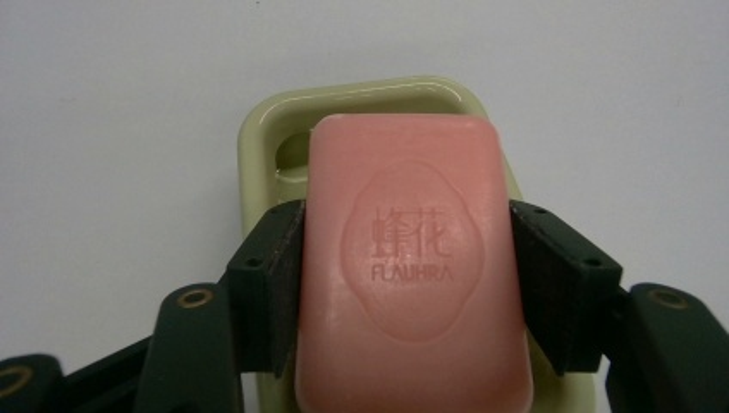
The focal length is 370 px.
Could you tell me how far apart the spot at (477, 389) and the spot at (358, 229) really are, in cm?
4 cm

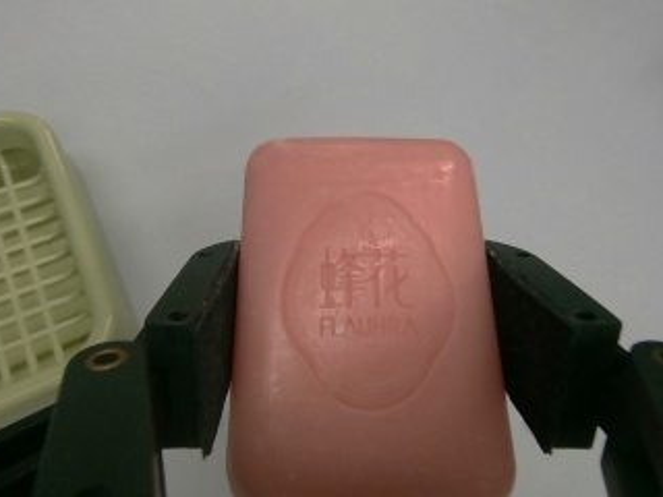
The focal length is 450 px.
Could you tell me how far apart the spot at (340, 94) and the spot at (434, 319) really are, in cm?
21 cm

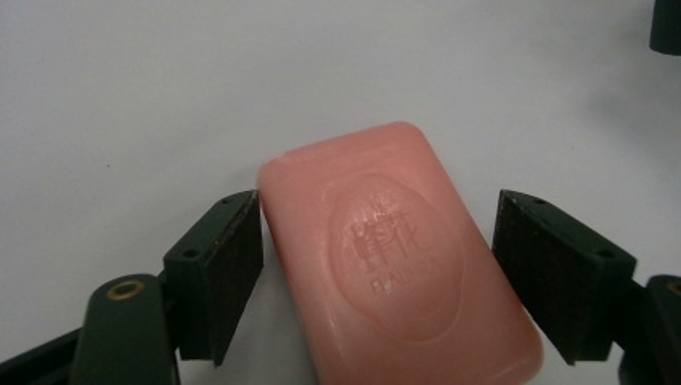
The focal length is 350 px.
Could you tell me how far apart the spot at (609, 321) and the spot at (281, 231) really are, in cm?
7 cm

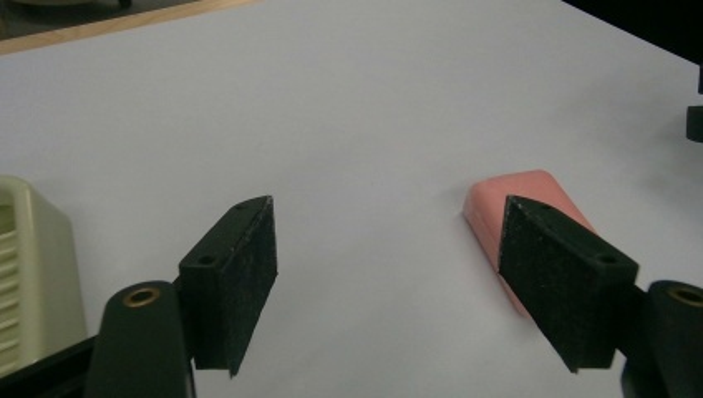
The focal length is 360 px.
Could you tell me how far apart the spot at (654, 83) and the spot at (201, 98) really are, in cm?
40 cm

